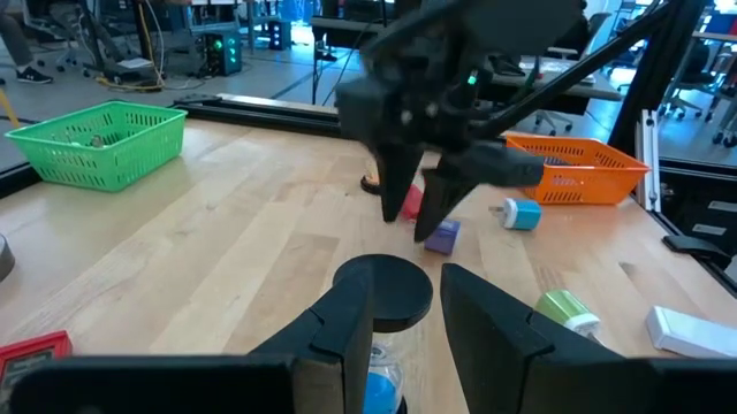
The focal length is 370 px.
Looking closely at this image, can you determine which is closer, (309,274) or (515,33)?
(515,33)

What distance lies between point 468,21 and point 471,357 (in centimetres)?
17.4

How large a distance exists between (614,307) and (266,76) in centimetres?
429.8

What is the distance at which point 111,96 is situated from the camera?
10.223 feet

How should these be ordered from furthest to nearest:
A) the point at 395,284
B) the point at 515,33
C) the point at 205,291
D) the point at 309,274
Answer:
the point at 309,274 > the point at 205,291 > the point at 515,33 > the point at 395,284

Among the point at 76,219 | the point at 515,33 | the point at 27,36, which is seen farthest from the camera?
the point at 27,36

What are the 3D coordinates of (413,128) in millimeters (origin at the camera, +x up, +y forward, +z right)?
(57, 257, 29)

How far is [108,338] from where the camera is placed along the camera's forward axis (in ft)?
0.805

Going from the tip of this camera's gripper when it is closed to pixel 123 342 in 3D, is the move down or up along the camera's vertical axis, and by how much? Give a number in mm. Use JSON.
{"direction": "down", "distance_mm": 68}

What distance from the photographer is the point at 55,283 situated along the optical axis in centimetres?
28.4

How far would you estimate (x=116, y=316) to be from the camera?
10.31 inches

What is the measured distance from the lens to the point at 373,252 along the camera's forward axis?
1.164 feet

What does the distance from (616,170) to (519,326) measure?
18.52 inches

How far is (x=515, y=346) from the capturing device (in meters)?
0.063

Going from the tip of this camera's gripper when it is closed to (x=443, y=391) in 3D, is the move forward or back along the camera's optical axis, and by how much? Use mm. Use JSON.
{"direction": "forward", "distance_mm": 124}

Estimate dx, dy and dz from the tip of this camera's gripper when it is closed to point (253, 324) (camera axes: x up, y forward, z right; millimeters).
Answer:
(-62, 157, -94)

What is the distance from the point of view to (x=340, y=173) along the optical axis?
499mm

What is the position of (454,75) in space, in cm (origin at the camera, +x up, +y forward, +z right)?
(9.3, 25.5, 5.7)

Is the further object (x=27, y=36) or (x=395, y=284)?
(x=27, y=36)

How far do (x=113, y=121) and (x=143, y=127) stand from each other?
0.037 meters

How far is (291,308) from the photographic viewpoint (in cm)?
28.4

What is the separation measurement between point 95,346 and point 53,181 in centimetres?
26.9

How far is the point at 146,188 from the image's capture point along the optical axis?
1.381 ft

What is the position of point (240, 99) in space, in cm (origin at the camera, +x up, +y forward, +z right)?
(21.6, 71.7, -25.3)

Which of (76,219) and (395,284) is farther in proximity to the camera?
(76,219)

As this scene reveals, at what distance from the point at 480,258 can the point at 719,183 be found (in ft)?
1.521

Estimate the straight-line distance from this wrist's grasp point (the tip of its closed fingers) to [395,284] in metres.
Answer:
0.061
